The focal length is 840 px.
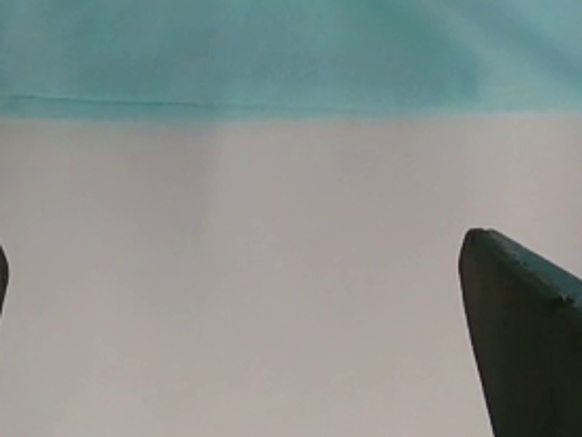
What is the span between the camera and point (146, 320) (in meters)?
0.274

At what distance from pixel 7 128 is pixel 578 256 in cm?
18.9

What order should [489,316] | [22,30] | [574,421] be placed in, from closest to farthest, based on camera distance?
[574,421] < [489,316] < [22,30]

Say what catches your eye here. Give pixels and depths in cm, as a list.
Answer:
- hem (188,107): 25.5 cm

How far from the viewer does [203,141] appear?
0.260 m

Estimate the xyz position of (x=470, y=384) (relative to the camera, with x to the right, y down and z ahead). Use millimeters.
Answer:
(60, 56, 290)

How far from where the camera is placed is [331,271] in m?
0.275

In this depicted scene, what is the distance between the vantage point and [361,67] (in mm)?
257

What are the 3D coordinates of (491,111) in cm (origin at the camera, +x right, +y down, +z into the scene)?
(6.3, -3.4, 26.5)

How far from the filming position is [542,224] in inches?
10.89

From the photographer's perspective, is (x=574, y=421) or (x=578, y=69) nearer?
(x=574, y=421)

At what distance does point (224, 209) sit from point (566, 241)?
4.41 inches

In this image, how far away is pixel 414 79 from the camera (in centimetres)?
25.9

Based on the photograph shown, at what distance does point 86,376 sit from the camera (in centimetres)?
27.8

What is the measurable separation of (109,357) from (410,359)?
0.100 metres

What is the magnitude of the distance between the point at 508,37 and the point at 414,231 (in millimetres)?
68

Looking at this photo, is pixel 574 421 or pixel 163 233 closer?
pixel 574 421

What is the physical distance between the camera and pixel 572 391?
0.105 meters
